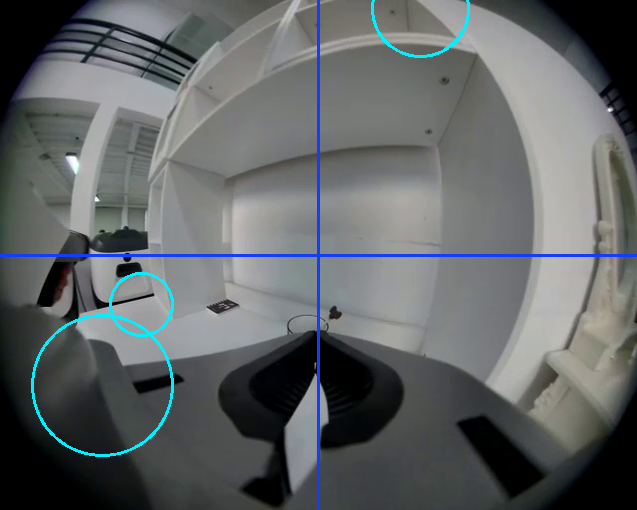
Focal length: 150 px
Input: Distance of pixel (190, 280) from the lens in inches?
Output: approximately 16.3 inches
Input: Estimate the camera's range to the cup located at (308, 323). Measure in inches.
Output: approximately 11.1 inches
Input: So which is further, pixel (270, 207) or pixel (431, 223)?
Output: pixel (270, 207)
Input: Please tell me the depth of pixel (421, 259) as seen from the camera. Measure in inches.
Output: approximately 11.9 inches
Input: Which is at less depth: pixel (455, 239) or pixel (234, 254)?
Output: pixel (455, 239)
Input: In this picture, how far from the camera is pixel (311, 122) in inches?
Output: approximately 9.4 inches
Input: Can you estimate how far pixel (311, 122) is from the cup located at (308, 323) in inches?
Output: approximately 15.7 inches
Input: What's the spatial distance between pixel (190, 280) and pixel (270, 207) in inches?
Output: approximately 14.4 inches
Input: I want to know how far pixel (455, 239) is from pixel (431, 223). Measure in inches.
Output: approximately 3.5 inches
